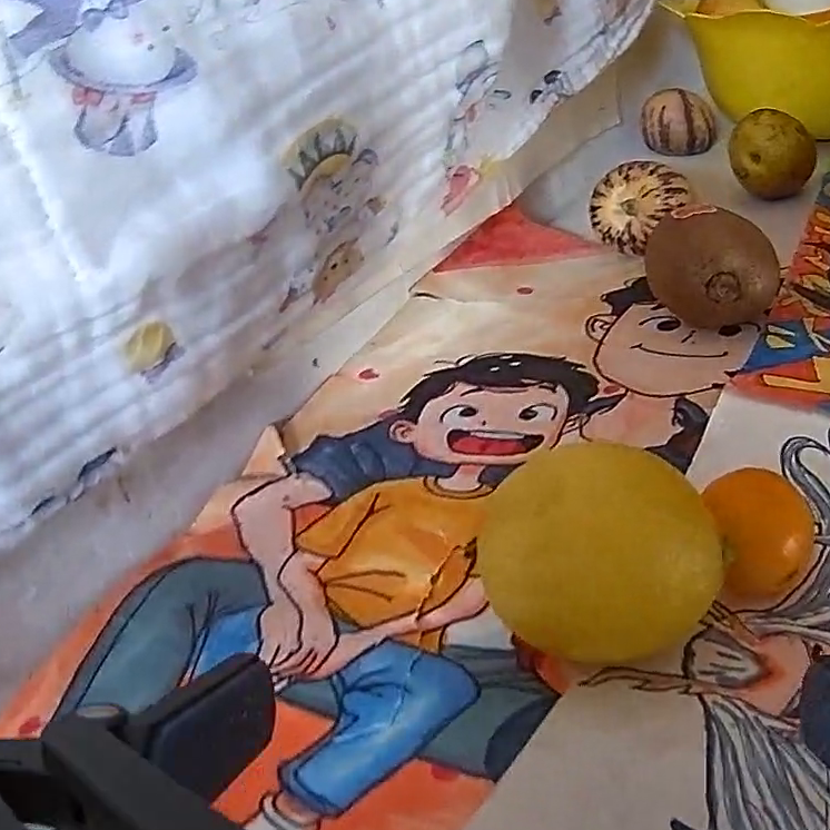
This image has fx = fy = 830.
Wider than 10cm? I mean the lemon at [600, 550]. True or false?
false
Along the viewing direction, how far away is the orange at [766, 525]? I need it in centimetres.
21.1cm
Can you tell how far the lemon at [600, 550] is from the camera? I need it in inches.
7.4in
